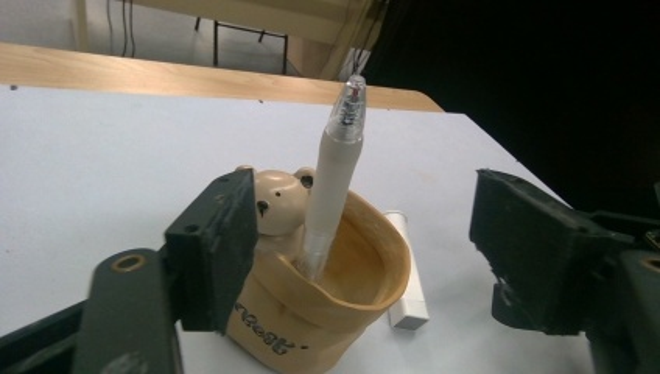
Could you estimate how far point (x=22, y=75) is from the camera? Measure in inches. around 11.4 inches
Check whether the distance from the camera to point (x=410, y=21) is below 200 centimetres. yes
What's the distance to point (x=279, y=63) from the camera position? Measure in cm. around 207.5 centimetres
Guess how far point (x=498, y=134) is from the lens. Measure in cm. around 113.2 centimetres
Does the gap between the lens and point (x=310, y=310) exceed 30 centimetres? no
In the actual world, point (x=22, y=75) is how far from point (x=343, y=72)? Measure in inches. around 69.2 inches
